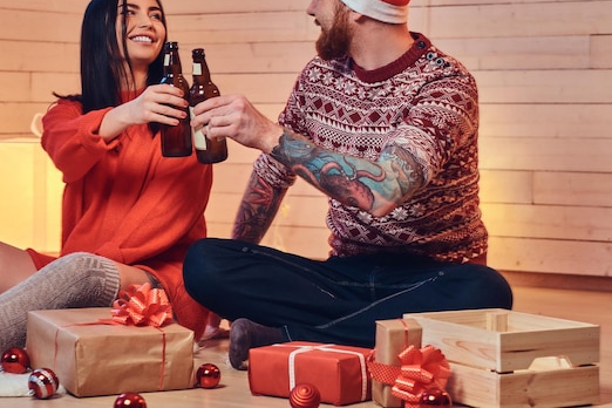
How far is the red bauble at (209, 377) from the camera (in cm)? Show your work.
Endpoints: (208, 362), (208, 389)
Actual size ≈ 5.3 cm
Size in pixels = 389 - 362 = 27 px
Focal length ≈ 1160 px
Depth = focal length × actual size / size in pixels = 1160 × 5.3 / 27 = 227.7 cm
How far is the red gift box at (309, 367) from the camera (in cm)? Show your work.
Endpoints: (248, 367), (371, 379)
Actual size ≈ 24.1 cm
Size in pixels = √((371 - 248)² + (379 - 367)²) = 124 px
Depth = focal length × actual size / size in pixels = 1160 × 24.1 / 124 = 225.5 cm
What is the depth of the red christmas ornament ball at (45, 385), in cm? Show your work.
Endpoints: (43, 367), (43, 399)
Actual size ≈ 6.2 cm
Size in pixels = 399 - 367 = 32 px
Depth = focal length × actual size / size in pixels = 1160 × 6.2 / 32 = 224.8 cm
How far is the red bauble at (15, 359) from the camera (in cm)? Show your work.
Endpoints: (0, 360), (29, 360)
Actual size ≈ 6.2 cm
Size in pixels = 29 - 0 = 29 px
Depth = focal length × actual size / size in pixels = 1160 × 6.2 / 29 = 248.0 cm
